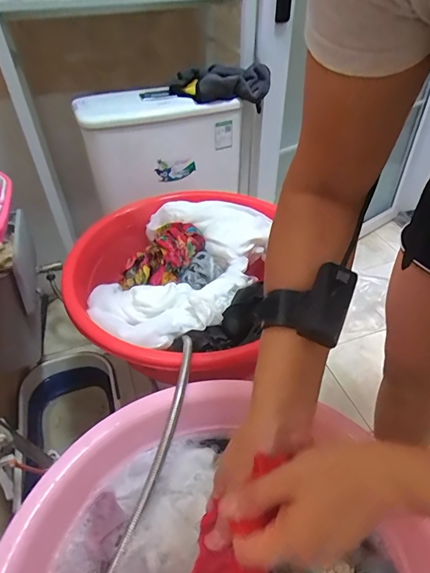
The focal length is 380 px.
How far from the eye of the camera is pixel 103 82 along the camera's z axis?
1.176 m

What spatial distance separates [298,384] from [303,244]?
0.426ft

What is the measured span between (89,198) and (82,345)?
1.987ft

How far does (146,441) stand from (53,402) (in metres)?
0.689

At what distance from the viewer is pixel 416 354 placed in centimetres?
59.3

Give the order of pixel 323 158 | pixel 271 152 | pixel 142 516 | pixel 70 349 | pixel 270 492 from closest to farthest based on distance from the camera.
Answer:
pixel 270 492 → pixel 323 158 → pixel 142 516 → pixel 271 152 → pixel 70 349

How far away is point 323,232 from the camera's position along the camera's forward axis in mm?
363

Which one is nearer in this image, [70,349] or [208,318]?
[208,318]

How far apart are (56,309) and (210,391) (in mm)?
1144

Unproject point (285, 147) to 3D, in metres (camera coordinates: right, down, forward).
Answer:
(0.205, -0.402, 1.106)

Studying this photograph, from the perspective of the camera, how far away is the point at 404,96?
30.8 cm

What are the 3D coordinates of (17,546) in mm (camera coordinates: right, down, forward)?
(-199, 262, 384)

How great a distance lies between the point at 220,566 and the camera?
1.054 feet

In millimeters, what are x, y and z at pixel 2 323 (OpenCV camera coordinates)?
(-463, 81, 832)

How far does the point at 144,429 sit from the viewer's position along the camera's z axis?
0.481m

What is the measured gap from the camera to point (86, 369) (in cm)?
109.8

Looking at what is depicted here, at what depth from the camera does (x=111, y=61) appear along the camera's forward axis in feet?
3.879

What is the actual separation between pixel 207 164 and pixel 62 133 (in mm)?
570

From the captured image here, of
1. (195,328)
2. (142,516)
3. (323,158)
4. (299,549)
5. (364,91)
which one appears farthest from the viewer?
(195,328)

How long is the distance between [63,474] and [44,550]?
7.3 cm

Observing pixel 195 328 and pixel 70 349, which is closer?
pixel 195 328

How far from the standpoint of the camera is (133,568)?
0.406 meters

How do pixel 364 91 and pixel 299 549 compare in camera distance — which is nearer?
pixel 299 549
